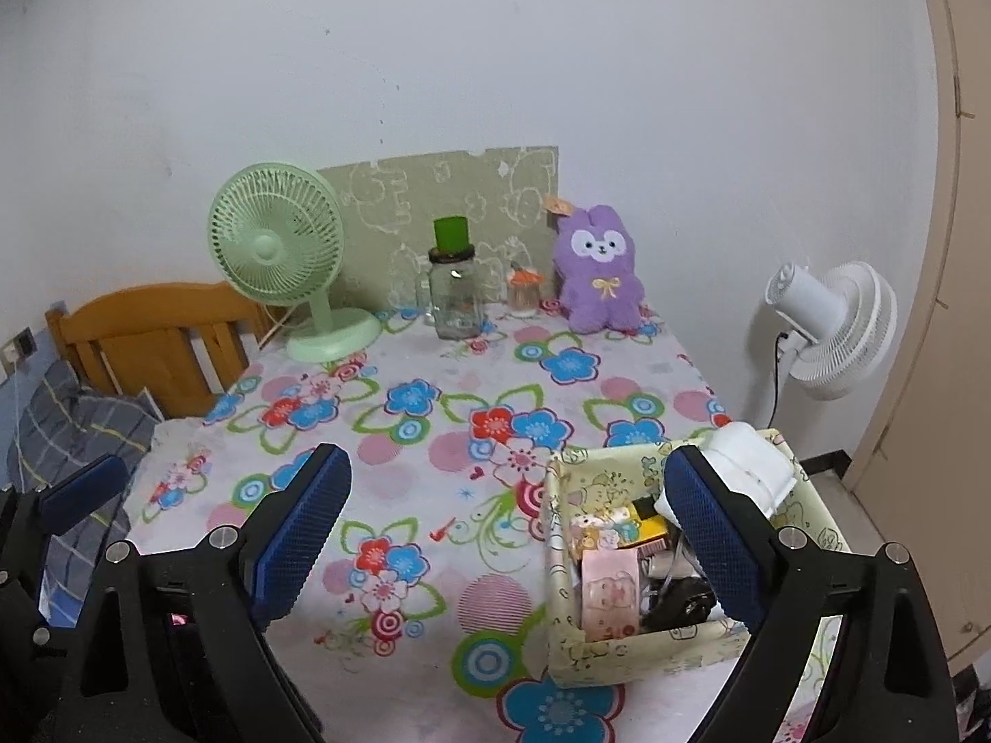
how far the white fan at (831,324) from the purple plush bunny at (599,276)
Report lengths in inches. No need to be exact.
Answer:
~18 in
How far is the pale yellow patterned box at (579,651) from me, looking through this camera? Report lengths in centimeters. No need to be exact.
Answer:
That's 16 cm.
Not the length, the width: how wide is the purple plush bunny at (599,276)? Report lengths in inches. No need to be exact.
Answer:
About 5 in, judging by the image.
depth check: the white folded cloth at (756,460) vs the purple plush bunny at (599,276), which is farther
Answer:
It would be the purple plush bunny.
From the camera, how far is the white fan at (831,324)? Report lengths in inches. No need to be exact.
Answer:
The white fan at (831,324) sits about 24 in away.
